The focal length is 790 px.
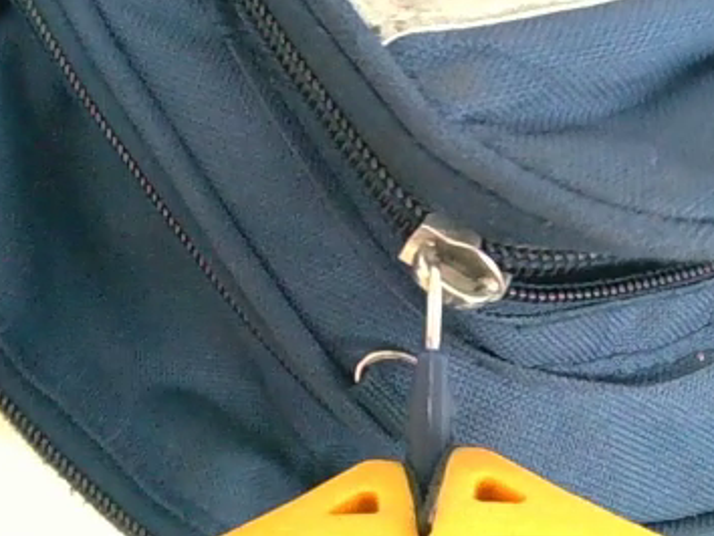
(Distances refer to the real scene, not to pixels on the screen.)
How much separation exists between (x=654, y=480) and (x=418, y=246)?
6.3cm

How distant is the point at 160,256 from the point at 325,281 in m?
0.043

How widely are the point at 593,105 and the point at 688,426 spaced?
0.061m

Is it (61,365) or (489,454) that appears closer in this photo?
(489,454)

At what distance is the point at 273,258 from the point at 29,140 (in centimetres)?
7.1

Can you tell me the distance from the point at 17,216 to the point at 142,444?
52mm

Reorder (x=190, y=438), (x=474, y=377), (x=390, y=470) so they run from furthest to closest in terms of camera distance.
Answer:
(x=190, y=438) → (x=474, y=377) → (x=390, y=470)

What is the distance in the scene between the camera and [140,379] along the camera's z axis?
155mm

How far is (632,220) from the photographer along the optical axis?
0.312 ft

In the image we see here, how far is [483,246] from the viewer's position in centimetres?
10.2

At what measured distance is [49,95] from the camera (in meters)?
0.162

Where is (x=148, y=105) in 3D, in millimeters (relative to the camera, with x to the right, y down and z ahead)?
(-32, -25, 123)

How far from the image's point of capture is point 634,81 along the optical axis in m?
0.111

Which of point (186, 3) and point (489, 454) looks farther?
point (186, 3)

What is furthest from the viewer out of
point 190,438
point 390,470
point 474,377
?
point 190,438

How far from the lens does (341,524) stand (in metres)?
0.076

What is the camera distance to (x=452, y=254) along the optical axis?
10.2 cm

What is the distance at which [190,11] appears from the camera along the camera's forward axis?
0.119 metres

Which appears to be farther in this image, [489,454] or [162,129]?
[162,129]

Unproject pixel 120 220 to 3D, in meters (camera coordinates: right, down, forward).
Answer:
(-0.046, -0.009, 0.156)

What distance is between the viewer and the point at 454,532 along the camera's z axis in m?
0.073

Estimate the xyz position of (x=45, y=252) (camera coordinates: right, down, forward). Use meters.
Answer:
(-0.062, -0.003, 0.161)

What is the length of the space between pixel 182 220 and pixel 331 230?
0.080ft
